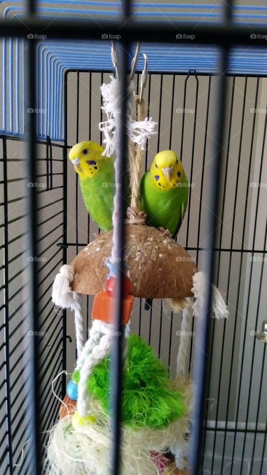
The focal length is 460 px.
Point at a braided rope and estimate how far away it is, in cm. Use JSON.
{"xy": [136, 163], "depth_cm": 45.2}
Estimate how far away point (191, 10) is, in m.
0.396
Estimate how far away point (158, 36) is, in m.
0.232
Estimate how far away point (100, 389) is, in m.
0.422
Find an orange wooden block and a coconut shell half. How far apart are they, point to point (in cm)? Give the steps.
Orange wooden block: at (108, 308), depth ≈ 38.2 cm
Coconut shell half: at (140, 263), depth ≈ 41.1 cm
Gap across the image ≈ 4.5 cm
Depth gap = 41.1 − 38.2 = 2.9 cm
Total distance = √(gap across the image² + depth gap²) = √(4.5² + 2.9²) = 5.4 cm
